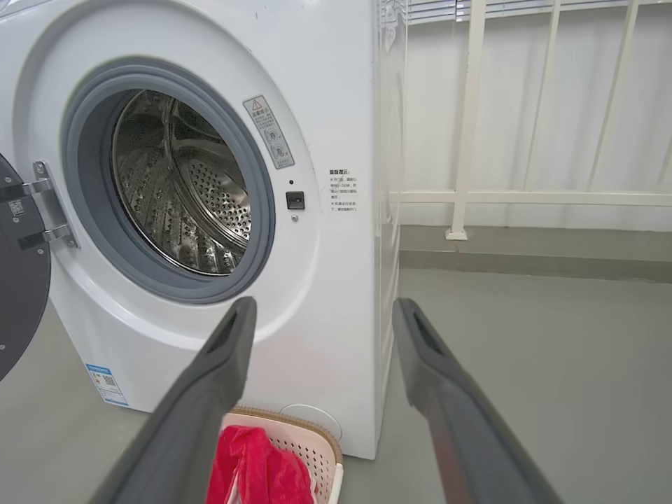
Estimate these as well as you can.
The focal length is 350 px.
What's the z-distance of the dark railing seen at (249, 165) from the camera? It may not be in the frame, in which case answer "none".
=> none
